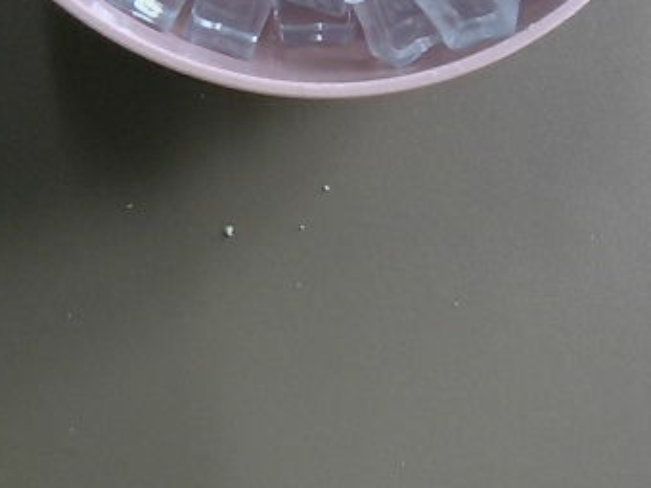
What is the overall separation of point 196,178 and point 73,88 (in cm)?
5.2

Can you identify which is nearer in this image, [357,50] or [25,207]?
[357,50]

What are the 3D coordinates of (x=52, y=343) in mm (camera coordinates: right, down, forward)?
(-97, 36, 325)

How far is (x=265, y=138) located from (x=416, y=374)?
0.10m

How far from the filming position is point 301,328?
32.1 centimetres

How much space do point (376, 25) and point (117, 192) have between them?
119 mm

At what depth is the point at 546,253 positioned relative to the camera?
12.48 inches

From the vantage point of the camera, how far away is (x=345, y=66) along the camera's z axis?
0.26 m

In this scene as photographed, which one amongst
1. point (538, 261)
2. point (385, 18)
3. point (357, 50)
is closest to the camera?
point (385, 18)

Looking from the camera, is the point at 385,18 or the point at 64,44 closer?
the point at 385,18

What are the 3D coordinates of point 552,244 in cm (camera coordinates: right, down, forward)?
(8.3, 0.0, 31.7)

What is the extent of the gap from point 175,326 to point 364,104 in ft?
0.34

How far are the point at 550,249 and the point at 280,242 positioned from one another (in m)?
0.10

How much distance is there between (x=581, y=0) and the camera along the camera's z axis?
8.51 inches

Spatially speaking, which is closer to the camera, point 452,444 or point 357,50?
point 357,50

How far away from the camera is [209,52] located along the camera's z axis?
0.802ft

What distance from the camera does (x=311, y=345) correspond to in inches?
12.67

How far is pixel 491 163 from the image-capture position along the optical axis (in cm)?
31.6

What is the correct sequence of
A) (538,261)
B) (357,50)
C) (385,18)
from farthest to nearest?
1. (538,261)
2. (357,50)
3. (385,18)

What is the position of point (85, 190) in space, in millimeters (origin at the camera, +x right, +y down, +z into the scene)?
(-84, -19, 321)

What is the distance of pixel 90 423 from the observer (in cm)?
32.6

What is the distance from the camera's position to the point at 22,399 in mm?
326

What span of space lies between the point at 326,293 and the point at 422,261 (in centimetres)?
3.7
